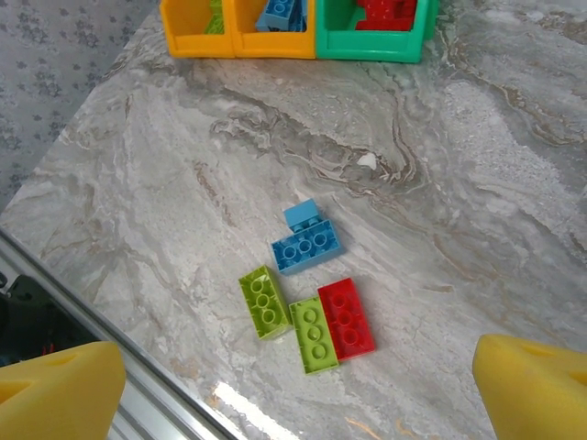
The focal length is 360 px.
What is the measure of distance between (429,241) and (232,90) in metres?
0.335

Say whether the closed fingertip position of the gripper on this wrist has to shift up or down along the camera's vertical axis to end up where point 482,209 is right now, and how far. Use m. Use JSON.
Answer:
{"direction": "up", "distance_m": 0.045}

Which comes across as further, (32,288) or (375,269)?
(32,288)

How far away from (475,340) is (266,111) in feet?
1.128

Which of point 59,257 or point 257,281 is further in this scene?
point 59,257

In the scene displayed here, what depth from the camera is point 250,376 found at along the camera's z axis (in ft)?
1.104

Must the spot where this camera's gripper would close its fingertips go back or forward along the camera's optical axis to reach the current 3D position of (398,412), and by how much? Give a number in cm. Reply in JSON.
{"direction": "forward", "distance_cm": 19.1}

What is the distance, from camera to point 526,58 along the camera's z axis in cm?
36.1

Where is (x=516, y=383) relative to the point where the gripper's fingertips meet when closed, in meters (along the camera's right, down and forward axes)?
(0.047, 0.000, -0.016)

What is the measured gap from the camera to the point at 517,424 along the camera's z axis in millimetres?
77

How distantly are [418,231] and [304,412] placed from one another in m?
0.191

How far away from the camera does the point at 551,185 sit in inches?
12.11

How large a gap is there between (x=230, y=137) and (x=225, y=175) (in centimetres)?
5.5

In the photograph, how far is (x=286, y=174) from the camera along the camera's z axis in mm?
410

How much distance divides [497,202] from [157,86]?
19.83 inches

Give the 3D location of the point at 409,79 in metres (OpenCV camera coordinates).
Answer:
(0.129, -0.159, 0.401)

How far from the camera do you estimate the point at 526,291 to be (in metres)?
0.284

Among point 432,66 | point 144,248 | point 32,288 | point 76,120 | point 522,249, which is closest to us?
point 522,249

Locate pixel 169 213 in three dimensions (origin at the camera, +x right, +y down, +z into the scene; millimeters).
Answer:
(-158, -9, 450)

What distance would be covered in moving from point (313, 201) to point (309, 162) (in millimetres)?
49

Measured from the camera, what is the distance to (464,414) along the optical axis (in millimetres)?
268

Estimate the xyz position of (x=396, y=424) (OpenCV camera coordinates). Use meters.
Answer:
(0.081, 0.162, 0.281)

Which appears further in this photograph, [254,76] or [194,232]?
[254,76]

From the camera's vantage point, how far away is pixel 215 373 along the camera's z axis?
35.0 centimetres

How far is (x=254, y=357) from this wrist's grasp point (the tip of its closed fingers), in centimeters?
27.0

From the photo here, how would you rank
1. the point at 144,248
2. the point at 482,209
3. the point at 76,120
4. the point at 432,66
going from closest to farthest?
1. the point at 482,209
2. the point at 432,66
3. the point at 144,248
4. the point at 76,120

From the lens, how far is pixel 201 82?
52.5 centimetres
